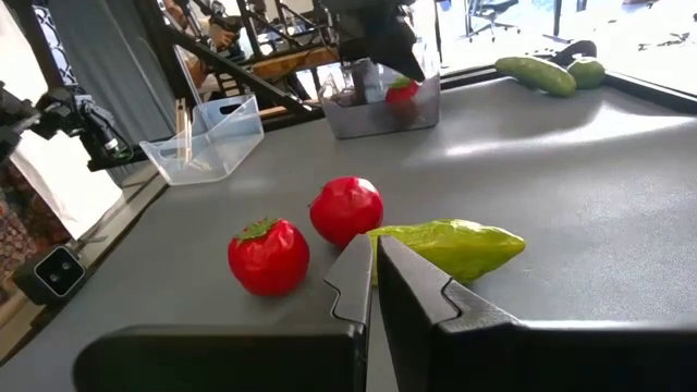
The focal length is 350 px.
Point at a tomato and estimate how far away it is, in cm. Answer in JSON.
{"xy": [267, 249], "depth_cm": 28.9}
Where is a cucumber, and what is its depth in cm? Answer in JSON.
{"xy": [536, 72], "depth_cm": 59.2}
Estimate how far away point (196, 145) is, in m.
0.562
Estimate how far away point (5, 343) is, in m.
0.342
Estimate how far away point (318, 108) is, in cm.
77.2
